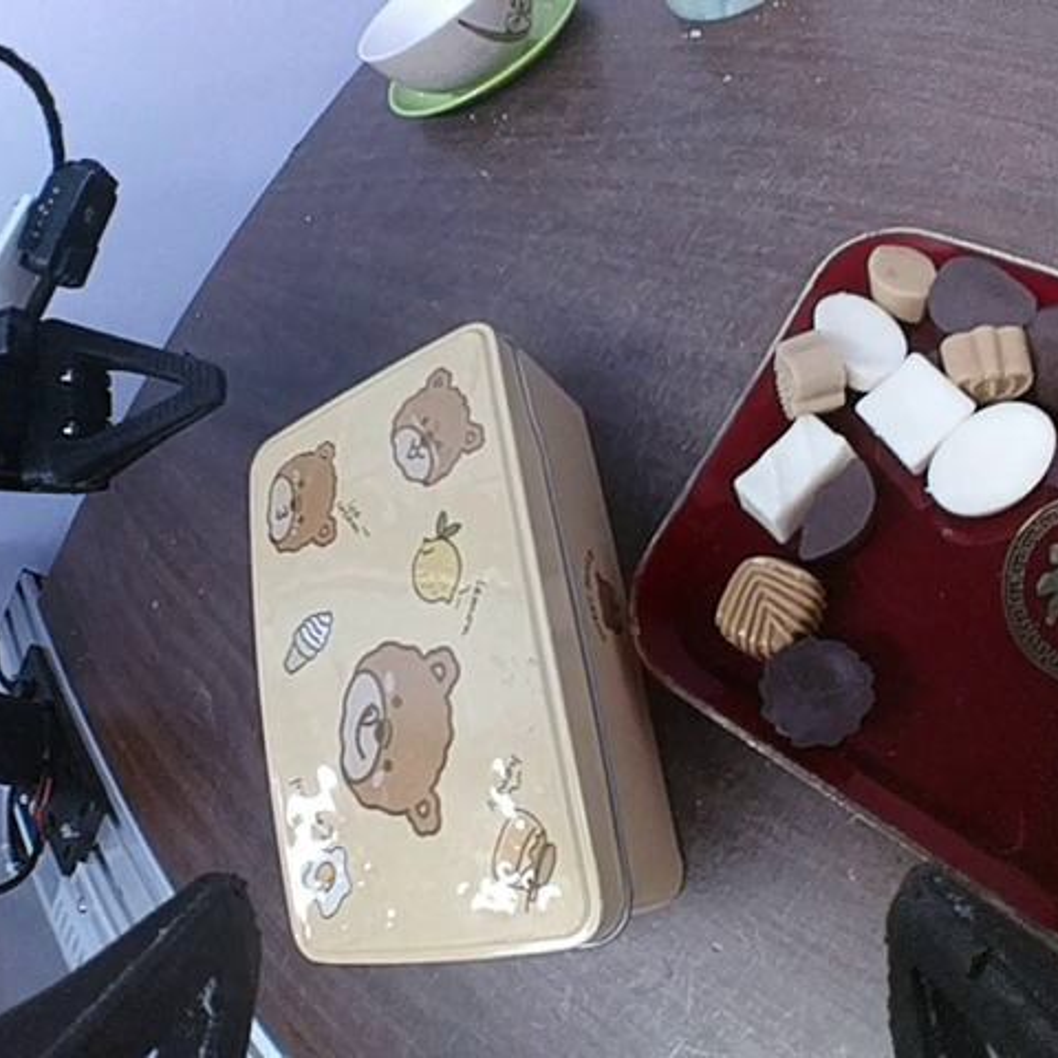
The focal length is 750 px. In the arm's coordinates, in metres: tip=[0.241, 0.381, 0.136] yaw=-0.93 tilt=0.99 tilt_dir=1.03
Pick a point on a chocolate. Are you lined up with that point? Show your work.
Chocolate: at (818, 688)
Spot straight below the gripper: (790, 887)
Gap right in the picture ≈ 0.018 m
Gap up in the picture ≈ 0.051 m
Picture right, in the arm's axes = (cos(yaw), sin(yaw)) = (cos(-0.93), sin(-0.93)) = (0.598, -0.802)
Picture up, in the arm's axes = (-sin(yaw), cos(yaw)) = (0.802, 0.598)
Move = gap right × picture right + gap up × picture up = 0.018 × (0.598, -0.802) + 0.051 × (0.802, 0.598) = (0.052, 0.016) m
Target = tip + move = (0.241, 0.381) + (0.052, 0.016) = (0.293, 0.397) m
Length of the move = √(0.052² + 0.016²) = 0.054 m
Lined up (within 0.02 m)? 0.054 ≥ 0.02, so no
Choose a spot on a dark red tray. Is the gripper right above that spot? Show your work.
Dark red tray: at (1039, 783)
Spot straight below the gripper: (790, 887)
Gap right in the picture ≈ 0.072 m
Gap up in the picture ≈ 0.018 m
Picture right, in the arm's axes = (cos(yaw), sin(yaw)) = (cos(-0.93), sin(-0.93)) = (0.598, -0.802)
Picture up, in the arm's axes = (-sin(yaw), cos(yaw)) = (0.802, 0.598)
Move = gap right × picture right + gap up × picture up = 0.072 × (0.598, -0.802) + 0.018 × (0.802, 0.598) = (0.057, -0.047) m
Target = tip + move = (0.241, 0.381) + (0.057, -0.047) = (0.298, 0.334) m
Length of the move = √(0.057² + (-0.047)²) = 0.074 m
Lined up (within 0.02 m)? 0.074 ≥ 0.02, so no
